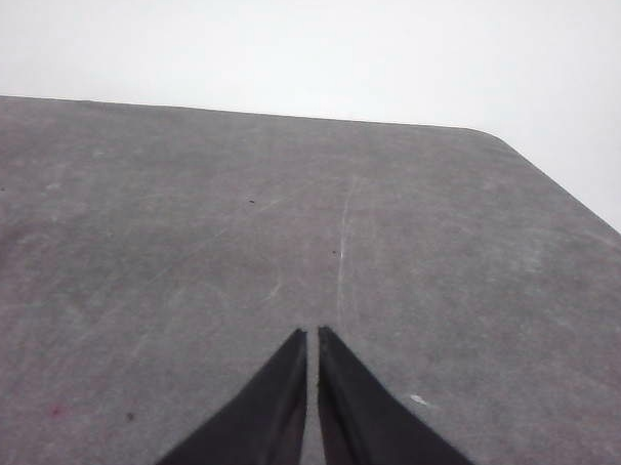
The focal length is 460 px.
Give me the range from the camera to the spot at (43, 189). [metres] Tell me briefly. Looks like 0.433 m.
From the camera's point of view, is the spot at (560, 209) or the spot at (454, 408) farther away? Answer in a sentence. The spot at (560, 209), it's more distant.
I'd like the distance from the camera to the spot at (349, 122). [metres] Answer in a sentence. The spot at (349, 122) sits about 0.713 m away.
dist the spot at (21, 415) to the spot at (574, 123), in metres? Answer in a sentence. The distance is about 0.768 m.
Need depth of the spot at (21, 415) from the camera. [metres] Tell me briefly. Maybe 0.233 m.
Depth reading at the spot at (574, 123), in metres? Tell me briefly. Estimated at 0.707 m.
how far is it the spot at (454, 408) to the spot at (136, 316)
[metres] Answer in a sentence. My estimate is 0.203 m.
